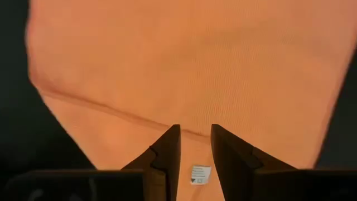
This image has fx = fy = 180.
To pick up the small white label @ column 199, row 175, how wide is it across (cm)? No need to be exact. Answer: 2
